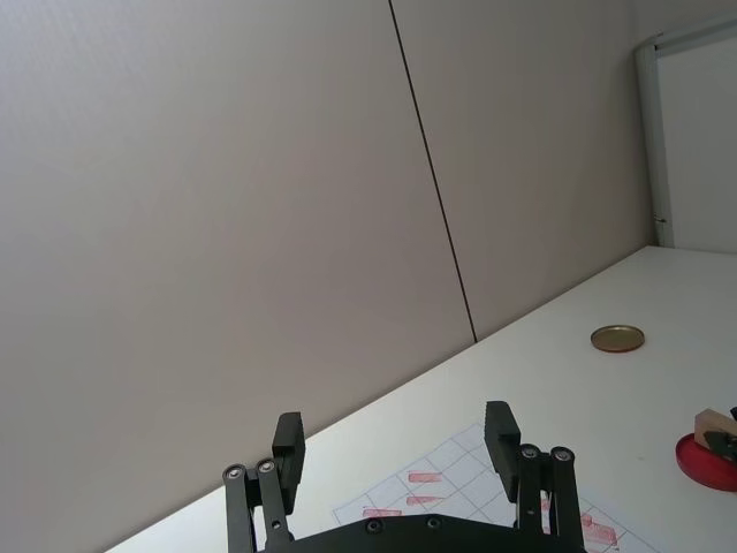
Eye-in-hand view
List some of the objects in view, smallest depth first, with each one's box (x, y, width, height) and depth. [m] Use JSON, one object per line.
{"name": "red round lid", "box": [675, 433, 62, 59], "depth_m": 0.387}
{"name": "wooden block", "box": [694, 409, 43, 39], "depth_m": 0.395}
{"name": "white grid paper", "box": [333, 424, 326, 129], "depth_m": 0.444}
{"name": "gold metal lid", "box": [591, 325, 54, 28], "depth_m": 0.624}

